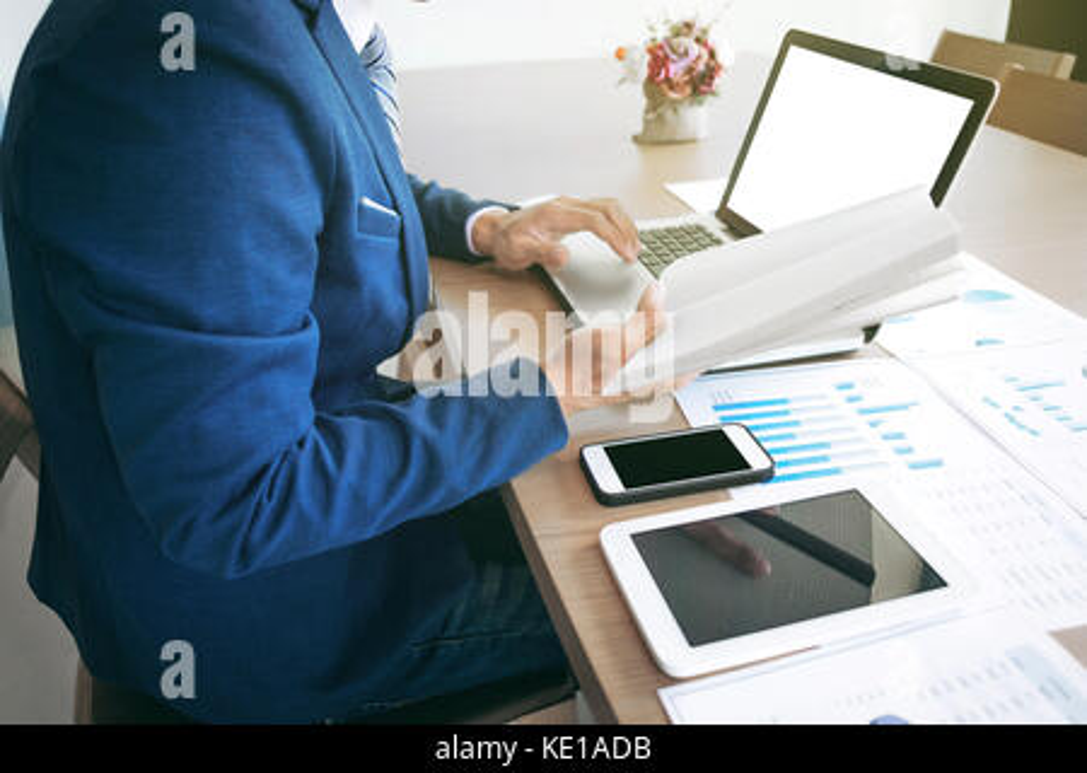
> What's the actual width across the pink flower bouquet? In cm, please. Tell me briefly.
Maybe 12.4 centimeters.
> how long the white smartphone is? In cm, please. Tell me briefly.
Probably 11.9 centimeters.
> What's your best estimate of how long the laptop is? In cm, please. Answer in a sentence.
It comes to about 39.4 centimeters.
> Looking at this picture, how long is the tablet? In cm, please. Tell me briefly.
18.8 centimeters.
> From this vantage point, how far off is the laptop? In cm, please. Tell me briefly.
Around 88.8 centimeters.
